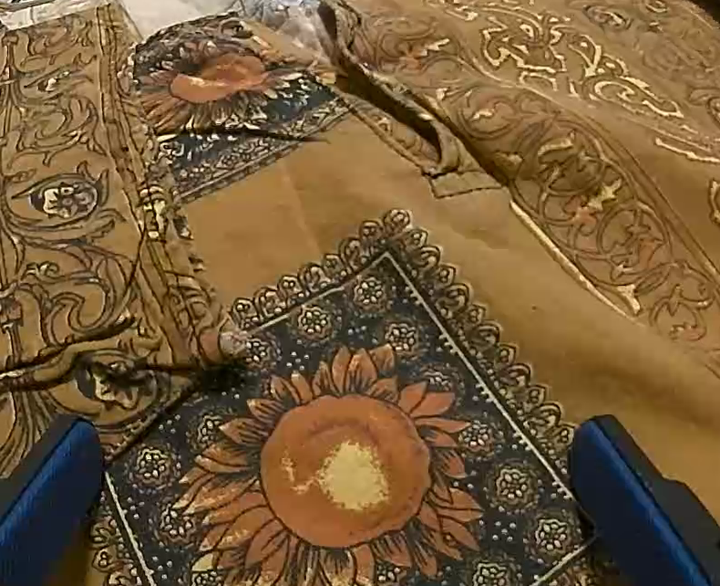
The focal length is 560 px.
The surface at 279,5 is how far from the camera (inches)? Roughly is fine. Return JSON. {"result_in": 8}
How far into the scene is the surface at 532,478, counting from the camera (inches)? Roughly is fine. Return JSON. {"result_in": 4}
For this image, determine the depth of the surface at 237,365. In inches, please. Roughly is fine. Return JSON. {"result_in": 5}
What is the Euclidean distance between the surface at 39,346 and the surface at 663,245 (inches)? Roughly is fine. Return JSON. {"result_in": 6}
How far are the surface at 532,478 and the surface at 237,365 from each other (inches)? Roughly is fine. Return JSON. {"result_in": 3}
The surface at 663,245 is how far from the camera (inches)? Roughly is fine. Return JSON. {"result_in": 5}
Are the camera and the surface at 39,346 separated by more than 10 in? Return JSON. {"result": false}
